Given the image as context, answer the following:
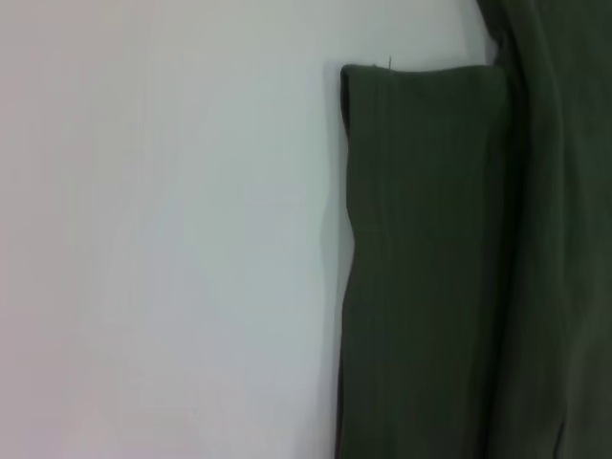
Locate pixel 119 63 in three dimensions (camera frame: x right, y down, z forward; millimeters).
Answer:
(-64, -60, 208)

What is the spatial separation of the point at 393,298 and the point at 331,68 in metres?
0.099

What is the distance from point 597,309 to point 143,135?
208mm

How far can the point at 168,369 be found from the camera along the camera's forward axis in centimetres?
19.1

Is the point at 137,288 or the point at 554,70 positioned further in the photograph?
the point at 554,70

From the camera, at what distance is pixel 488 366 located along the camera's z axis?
0.240 metres

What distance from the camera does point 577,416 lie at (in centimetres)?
24.7

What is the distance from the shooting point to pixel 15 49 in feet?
0.639

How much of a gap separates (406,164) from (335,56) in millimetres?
55

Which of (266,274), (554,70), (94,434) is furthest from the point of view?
(554,70)

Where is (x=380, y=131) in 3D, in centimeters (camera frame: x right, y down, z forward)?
(3.4, -4.3, 24.4)

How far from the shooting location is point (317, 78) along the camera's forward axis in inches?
9.47

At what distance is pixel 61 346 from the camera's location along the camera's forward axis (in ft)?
0.589

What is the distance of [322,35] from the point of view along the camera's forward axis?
247 mm

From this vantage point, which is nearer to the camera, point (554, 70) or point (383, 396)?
point (383, 396)

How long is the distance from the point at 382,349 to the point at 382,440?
3.2 cm

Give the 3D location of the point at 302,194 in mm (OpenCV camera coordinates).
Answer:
(1, -15, 225)

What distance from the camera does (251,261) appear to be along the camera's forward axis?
0.690ft

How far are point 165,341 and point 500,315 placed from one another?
0.141 m

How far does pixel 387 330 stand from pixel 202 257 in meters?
0.077

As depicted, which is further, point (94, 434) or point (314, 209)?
point (314, 209)

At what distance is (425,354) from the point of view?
229 millimetres

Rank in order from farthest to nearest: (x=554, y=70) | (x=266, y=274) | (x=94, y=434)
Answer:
(x=554, y=70)
(x=266, y=274)
(x=94, y=434)
